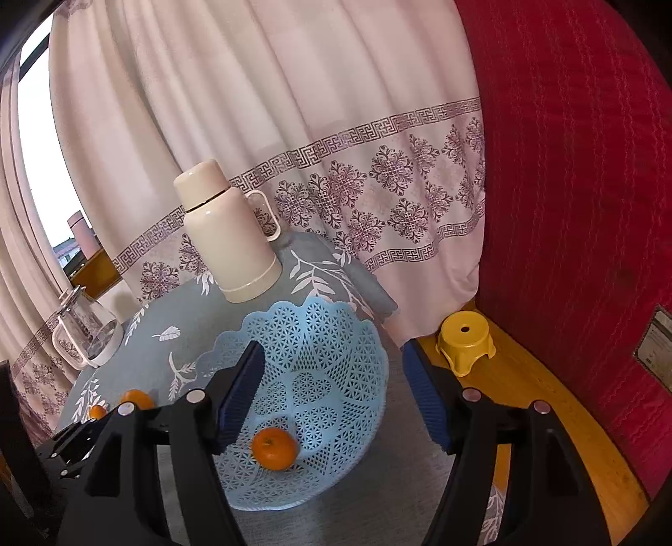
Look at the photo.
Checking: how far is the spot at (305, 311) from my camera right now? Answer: 27.6 centimetres.
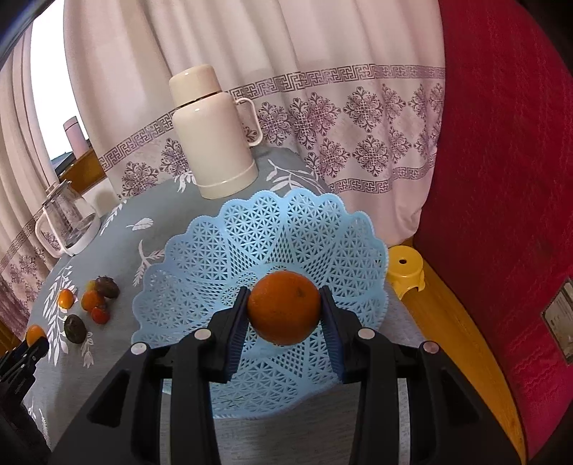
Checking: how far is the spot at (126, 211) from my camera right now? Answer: 47.3 centimetres.
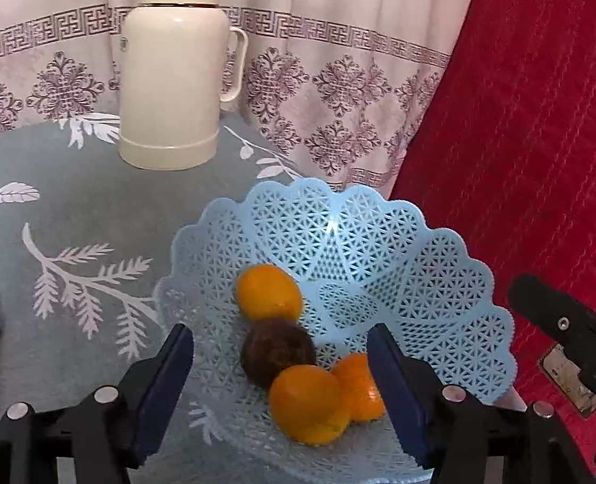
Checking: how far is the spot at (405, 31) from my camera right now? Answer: 68.6 centimetres.
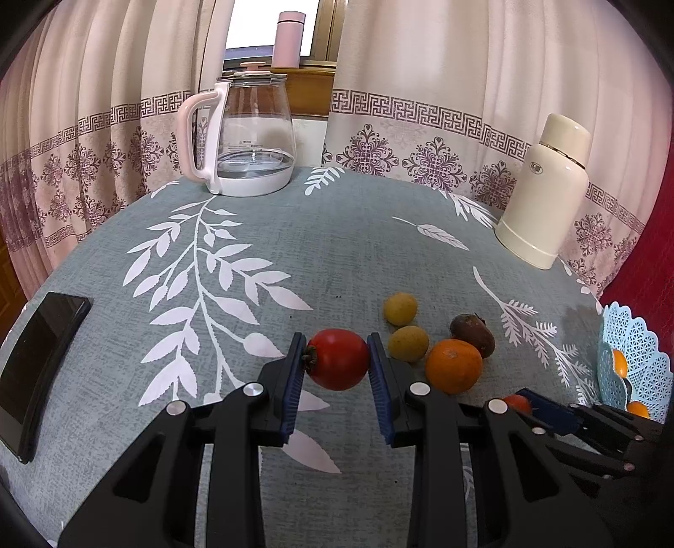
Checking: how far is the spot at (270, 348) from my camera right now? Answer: 16.7 centimetres.
